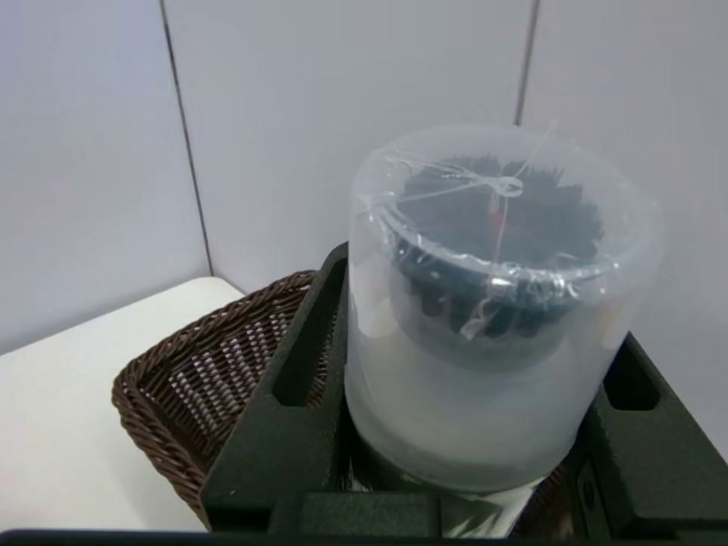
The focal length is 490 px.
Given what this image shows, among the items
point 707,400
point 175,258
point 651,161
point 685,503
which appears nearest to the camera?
point 685,503

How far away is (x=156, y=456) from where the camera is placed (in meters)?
0.293

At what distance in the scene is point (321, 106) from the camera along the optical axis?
0.378 metres

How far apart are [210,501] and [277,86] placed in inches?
15.59

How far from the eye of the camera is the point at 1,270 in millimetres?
496

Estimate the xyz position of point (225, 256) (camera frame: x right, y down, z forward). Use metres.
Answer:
(-0.166, -0.020, 0.610)

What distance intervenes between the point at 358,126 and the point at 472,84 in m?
0.105

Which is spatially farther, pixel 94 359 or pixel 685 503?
pixel 94 359

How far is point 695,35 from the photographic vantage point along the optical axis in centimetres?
19.1

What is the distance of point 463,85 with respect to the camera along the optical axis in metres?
0.280

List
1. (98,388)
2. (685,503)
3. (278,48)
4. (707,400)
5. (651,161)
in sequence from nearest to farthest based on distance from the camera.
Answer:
(685,503) < (651,161) < (707,400) < (278,48) < (98,388)

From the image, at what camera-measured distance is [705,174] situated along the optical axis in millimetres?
206

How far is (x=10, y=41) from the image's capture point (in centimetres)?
43.3

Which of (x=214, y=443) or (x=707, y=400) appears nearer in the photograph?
(x=707, y=400)

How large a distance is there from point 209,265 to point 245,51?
0.997ft

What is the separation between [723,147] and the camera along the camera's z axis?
0.198m

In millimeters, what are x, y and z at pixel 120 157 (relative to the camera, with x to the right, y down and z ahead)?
(-249, -119, 525)

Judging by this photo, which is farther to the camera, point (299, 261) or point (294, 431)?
point (299, 261)

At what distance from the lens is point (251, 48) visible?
1.369 ft

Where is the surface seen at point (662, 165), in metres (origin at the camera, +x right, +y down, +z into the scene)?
(0.139, -0.050, 0.218)

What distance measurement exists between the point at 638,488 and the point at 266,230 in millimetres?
482

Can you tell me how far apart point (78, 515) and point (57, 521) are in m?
0.013

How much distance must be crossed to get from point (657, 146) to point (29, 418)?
0.517 m
